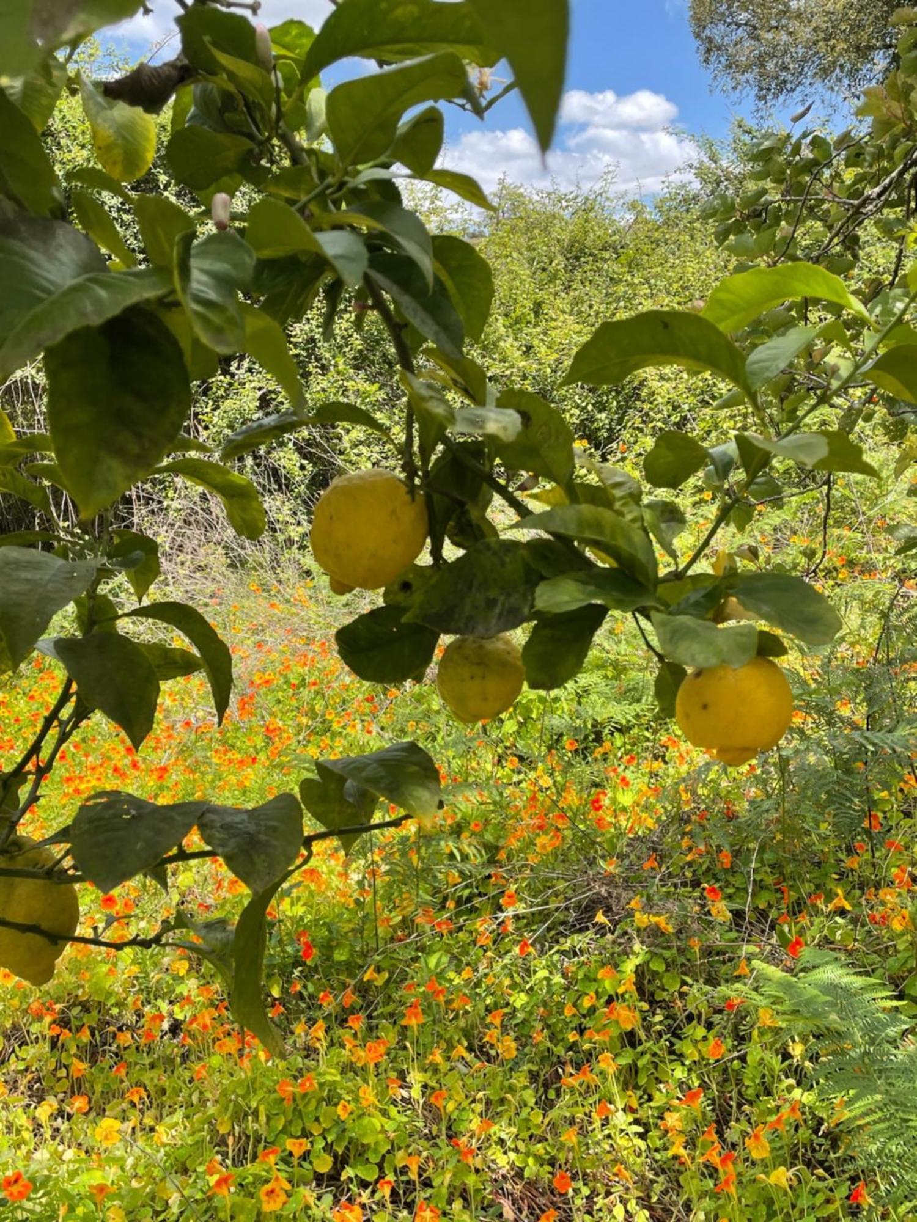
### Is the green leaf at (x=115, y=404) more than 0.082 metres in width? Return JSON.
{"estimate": false}

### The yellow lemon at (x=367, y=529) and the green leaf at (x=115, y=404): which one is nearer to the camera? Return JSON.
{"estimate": "green leaf"}

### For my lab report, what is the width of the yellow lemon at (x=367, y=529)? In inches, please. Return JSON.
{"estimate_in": 2.8}

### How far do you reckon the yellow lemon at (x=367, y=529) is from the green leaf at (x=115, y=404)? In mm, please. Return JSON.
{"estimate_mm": 231}

